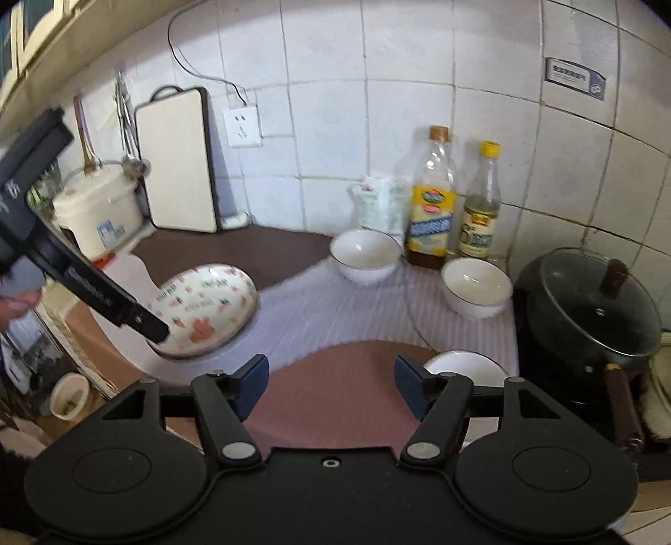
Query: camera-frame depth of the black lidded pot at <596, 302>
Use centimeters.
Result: Estimated at 38.8 centimeters.
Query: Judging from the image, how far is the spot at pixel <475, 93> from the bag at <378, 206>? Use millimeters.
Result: Estimated: 281 millimeters.
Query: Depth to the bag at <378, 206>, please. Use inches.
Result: 22.4 inches from the camera.
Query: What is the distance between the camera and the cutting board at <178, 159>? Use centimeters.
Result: 63.4 centimeters, roughly.
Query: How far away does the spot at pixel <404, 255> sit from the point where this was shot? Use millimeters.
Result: Around 599 millimeters.
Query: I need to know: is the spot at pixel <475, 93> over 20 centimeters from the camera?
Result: yes
